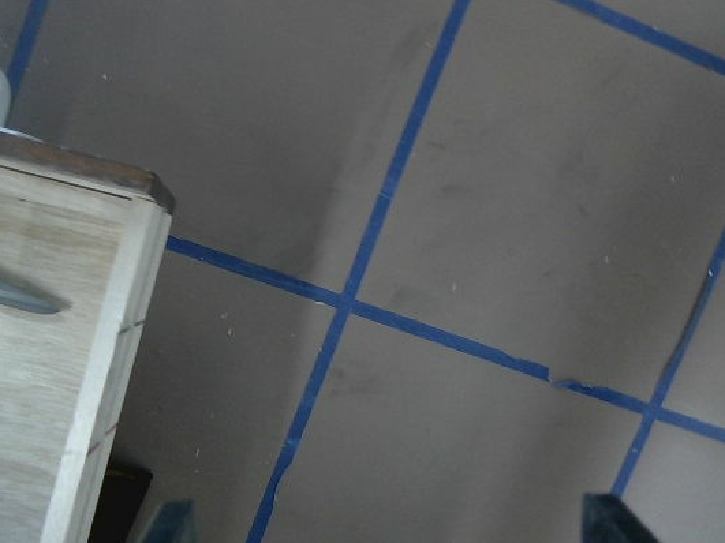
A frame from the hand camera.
- I want to know how far point <318, 388> is from point <112, 433>. Give it in centimetres. Leave out the unit.
= 15.8
- From this vantage point, how far off is point <112, 433>, in centimetres? Leave out the unit.
= 30.5
- distance from camera to point <602, 45>, in centimetres? Leave out the unit.
= 42.8
- Estimate the camera's range to point <475, 141>. Give it in centimetres. Leave out the unit.
= 42.5
